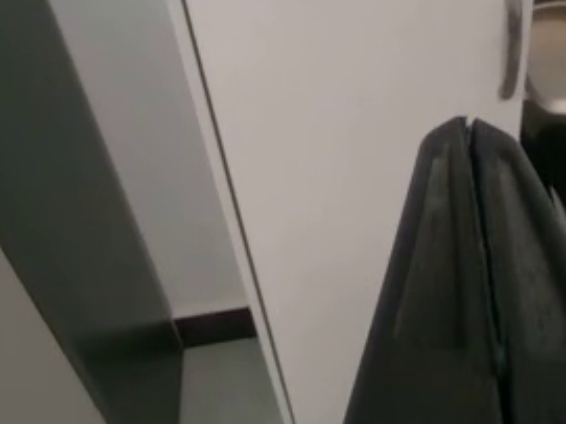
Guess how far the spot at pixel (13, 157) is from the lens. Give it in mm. around 655 millimeters
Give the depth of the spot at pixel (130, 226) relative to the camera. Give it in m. around 0.987 meters
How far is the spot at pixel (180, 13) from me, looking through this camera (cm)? around 47.0 centimeters
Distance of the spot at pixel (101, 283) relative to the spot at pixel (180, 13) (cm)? around 44.7 centimeters
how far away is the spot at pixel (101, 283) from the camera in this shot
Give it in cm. around 84.1 centimeters
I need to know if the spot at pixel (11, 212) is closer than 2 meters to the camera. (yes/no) yes
